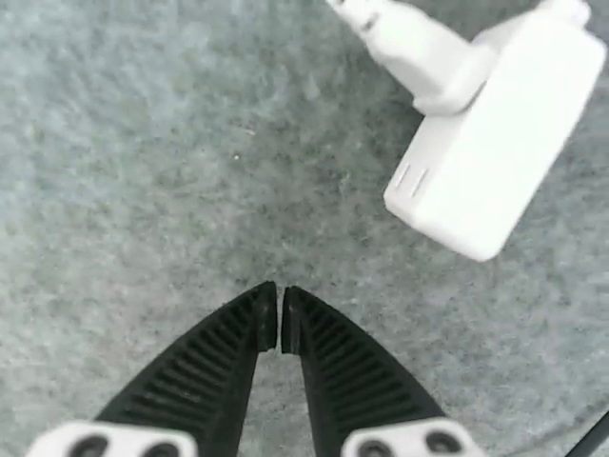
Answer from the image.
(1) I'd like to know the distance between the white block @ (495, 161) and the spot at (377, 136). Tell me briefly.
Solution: Approximately 3.5 cm.
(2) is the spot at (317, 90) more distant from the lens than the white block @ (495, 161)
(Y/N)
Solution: Y.
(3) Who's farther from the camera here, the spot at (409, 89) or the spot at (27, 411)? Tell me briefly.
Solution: The spot at (27, 411) is farther.
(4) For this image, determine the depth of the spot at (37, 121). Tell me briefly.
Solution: Estimated at 11.2 cm.
